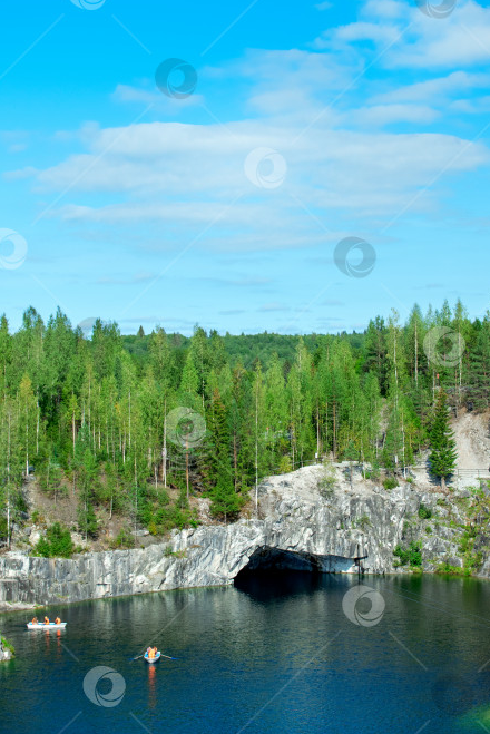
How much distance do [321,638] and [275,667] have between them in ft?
30.0

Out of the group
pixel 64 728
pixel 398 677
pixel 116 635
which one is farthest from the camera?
pixel 116 635

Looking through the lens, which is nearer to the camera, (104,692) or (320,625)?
(104,692)

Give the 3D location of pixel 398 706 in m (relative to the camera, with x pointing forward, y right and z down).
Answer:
(50.87, 10.80, 23.97)

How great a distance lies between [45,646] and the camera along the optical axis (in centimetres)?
6366

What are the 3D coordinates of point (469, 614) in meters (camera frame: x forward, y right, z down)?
(73.42, 22.89, 25.23)

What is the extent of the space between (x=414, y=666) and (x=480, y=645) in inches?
324

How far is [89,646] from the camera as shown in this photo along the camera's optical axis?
2510 inches

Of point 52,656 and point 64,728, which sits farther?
point 52,656

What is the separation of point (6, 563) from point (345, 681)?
39283mm

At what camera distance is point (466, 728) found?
4694cm

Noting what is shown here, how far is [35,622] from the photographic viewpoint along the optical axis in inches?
2730

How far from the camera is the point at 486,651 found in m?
61.8

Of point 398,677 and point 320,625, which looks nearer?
point 398,677

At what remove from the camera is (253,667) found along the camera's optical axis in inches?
2317

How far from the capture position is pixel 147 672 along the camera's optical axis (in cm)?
5786

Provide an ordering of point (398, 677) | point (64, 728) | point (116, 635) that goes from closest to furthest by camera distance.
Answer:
point (64, 728) → point (398, 677) → point (116, 635)

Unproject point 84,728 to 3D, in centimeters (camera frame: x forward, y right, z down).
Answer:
(4815, -1071, 2410)

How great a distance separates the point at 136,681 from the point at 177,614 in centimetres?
1952

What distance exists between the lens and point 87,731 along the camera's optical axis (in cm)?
4787

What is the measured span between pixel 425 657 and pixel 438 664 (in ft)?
6.07

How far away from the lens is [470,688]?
5343 cm

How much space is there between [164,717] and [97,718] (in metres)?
4.62
